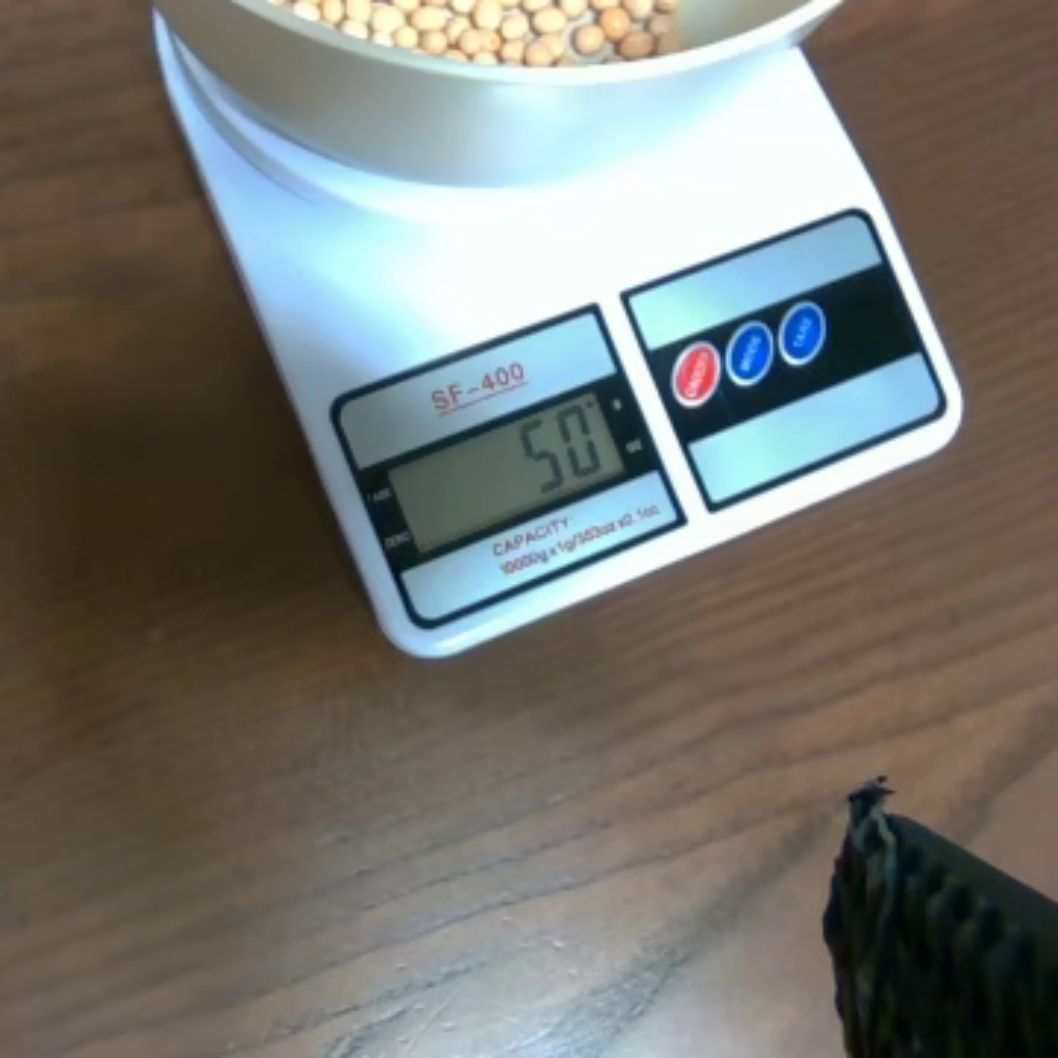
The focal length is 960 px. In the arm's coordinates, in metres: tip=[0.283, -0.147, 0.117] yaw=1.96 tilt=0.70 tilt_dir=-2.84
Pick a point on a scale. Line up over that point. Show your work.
Scale: at (615, 357)
Spot straight below the gripper: (370, 808)
Offset right in the picture ≈ 0.054 m
Offset up in the picture ≈ 0.102 m
Picture right, in the arm's axes = (cos(yaw), sin(yaw)) = (cos(1.96), sin(1.96)) = (-0.379, 0.925)
Picture up, in the arm's axes = (-sin(yaw), cos(yaw)) = (-0.925, -0.379)
Move = offset right · picture right + offset up · picture up = 0.054 · (-0.379, 0.925) + 0.102 · (-0.925, -0.379) = (-0.115, 0.011) m
Goal = tip + move = (0.283, -0.147) + (-0.115, 0.011) = (0.168, -0.136) m
Length of the move = √((-0.115)² + 0.011²) = 0.116 m
Lined up before the move (within 0.02 m)? 0.116 ≥ 0.02, so no
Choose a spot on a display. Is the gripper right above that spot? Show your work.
Display: at (542, 456)
Spot straight below the gripper: (370, 808)
Offset right in the picture ≈ 0.036 m
Offset up in the picture ≈ 0.078 m
Picture right, in the arm's axes = (cos(yaw), sin(yaw)) = (cos(1.96), sin(1.96)) = (-0.379, 0.925)
Picture up, in the arm's axes = (-sin(yaw), cos(yaw)) = (-0.925, -0.379)
Move = offset right · picture right + offset up · picture up = 0.036 · (-0.379, 0.925) + 0.078 · (-0.925, -0.379) = (-0.086, 0.004) m
Goal = tip + move = (0.283, -0.147) + (-0.086, 0.004) = (0.197, -0.143) m
Length of the move = √((-0.086)² + 0.004²) = 0.086 m
Lined up (within 0.02 m)? 0.086 ≥ 0.02, so no
